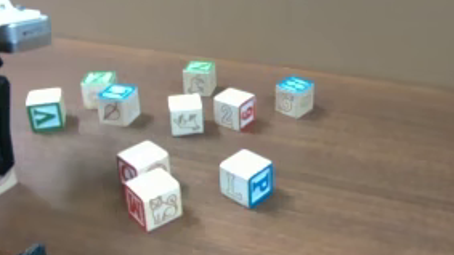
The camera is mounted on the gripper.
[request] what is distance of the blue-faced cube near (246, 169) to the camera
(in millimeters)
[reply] Roughly 398 millimeters from the viewpoint.
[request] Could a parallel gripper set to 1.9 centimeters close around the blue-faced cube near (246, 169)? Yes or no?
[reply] No
